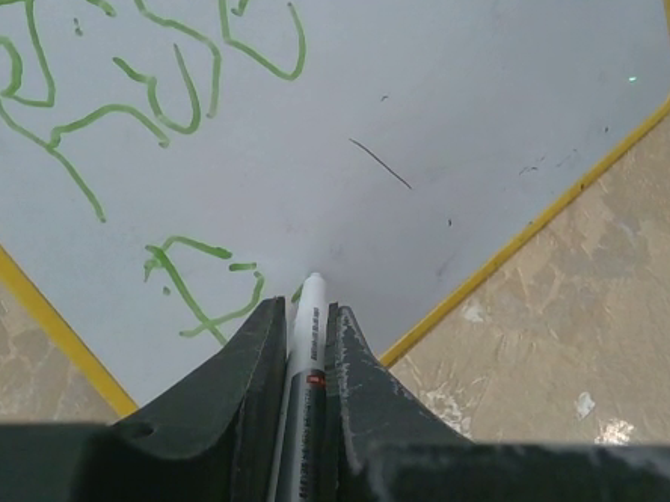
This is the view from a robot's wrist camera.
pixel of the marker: (308, 312)
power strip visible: N
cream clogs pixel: no cream clogs in view
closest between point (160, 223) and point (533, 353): point (160, 223)
